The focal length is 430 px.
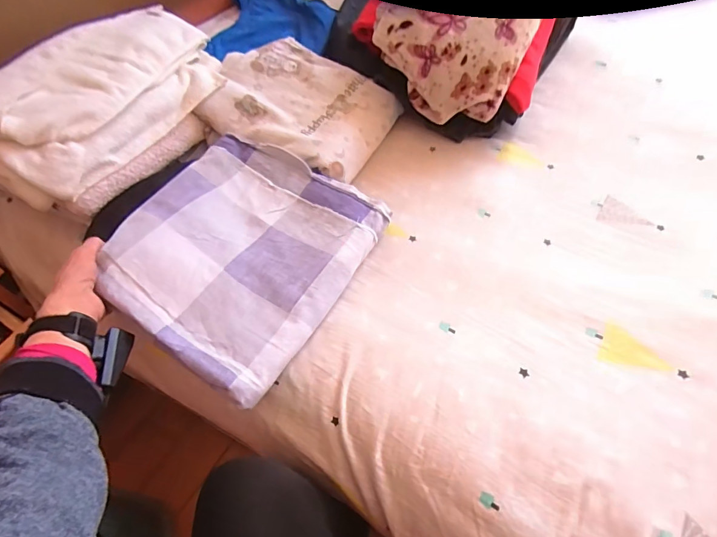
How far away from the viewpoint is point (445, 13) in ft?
2.117

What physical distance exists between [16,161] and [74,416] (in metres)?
0.350

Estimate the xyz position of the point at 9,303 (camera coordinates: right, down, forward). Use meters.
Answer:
(-0.489, 0.049, 0.580)

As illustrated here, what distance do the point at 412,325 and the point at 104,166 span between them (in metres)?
0.454

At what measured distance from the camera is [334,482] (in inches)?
18.77

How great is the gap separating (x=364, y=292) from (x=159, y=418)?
551 millimetres

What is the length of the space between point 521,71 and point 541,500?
59.6 centimetres

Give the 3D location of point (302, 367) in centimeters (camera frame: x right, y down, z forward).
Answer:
(-6.7, 11.6, 49.9)

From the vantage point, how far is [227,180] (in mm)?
606

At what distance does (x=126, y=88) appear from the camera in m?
0.577

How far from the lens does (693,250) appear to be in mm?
594

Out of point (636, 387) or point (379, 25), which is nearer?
point (636, 387)

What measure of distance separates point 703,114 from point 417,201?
18.71 inches

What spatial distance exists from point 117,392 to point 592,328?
0.783 metres

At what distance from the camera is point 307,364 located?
0.500 metres

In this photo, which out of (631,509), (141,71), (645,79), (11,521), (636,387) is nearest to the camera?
(11,521)

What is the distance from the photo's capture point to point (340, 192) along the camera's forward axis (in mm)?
598

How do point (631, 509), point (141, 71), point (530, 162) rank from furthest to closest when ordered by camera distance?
point (530, 162), point (141, 71), point (631, 509)

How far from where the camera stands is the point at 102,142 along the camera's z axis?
0.552 meters

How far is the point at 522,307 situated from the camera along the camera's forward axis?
55.2 cm

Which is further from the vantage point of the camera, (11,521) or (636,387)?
(636,387)

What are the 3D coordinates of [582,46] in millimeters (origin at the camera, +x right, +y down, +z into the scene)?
(415, -414, 826)

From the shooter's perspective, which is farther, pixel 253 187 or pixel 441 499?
pixel 253 187
